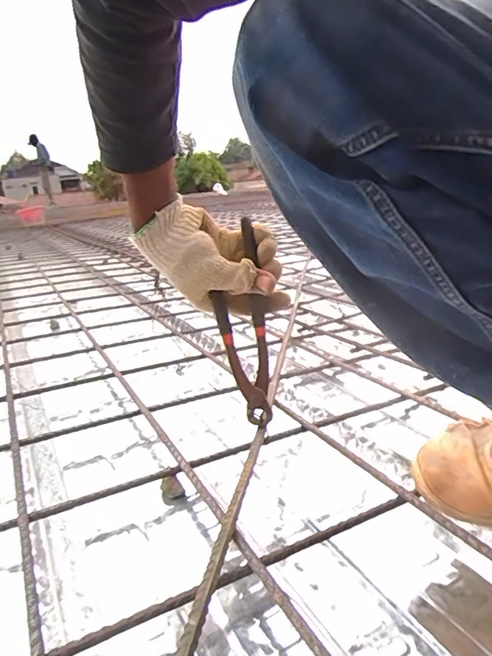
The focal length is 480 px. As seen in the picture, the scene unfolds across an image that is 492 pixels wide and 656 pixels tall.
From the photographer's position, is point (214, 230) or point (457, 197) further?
point (214, 230)

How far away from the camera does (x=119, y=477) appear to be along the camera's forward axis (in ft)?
1.936

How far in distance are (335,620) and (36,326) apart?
33.74 inches

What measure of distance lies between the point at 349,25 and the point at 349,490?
54.0 cm

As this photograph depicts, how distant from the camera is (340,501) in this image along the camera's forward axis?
0.632 metres

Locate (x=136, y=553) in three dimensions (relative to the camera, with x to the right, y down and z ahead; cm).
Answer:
(-12.4, 25.4, 54.4)

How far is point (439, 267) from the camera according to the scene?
30.5 cm

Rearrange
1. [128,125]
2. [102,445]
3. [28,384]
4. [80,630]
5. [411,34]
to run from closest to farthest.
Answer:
1. [411,34]
2. [128,125]
3. [80,630]
4. [102,445]
5. [28,384]

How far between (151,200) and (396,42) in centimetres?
26.3

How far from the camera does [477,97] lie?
0.871 ft

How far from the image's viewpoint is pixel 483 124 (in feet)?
0.874

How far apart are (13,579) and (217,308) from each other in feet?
1.320

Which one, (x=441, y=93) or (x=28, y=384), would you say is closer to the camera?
(x=441, y=93)

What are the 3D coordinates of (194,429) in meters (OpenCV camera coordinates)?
(-0.088, 0.172, 0.817)

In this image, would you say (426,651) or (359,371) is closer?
(426,651)

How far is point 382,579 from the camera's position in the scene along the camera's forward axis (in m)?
0.627

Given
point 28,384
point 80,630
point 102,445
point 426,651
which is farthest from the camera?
point 28,384

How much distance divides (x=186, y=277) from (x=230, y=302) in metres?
0.055

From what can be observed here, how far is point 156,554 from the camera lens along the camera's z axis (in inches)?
21.79

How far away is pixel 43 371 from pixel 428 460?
0.664 m

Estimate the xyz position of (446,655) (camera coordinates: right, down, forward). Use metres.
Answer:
(0.146, 0.238, 0.352)

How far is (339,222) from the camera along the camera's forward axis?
305 millimetres

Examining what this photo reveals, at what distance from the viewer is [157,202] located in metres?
0.465
